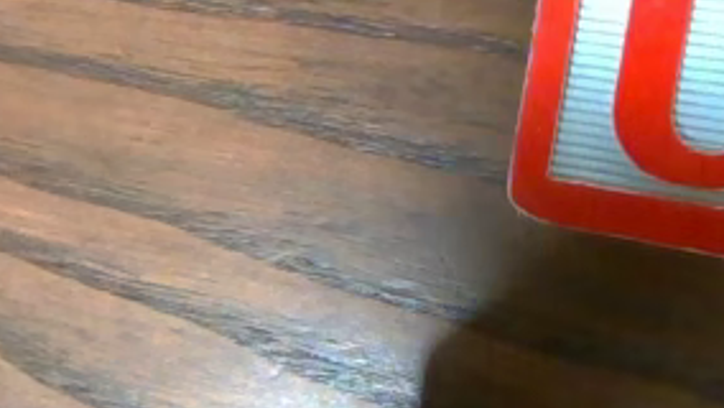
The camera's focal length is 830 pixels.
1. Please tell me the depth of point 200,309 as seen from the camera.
0.117 m
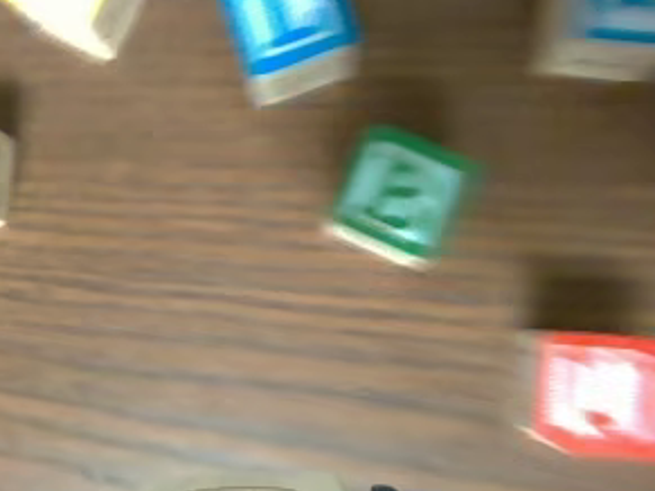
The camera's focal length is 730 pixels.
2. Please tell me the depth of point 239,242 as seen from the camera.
0.236 m
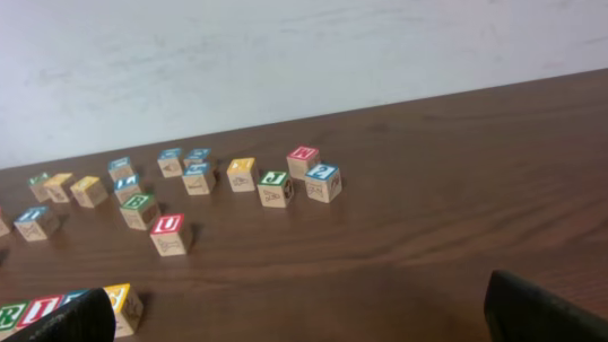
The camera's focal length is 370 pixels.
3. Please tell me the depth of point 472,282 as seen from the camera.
0.289 m
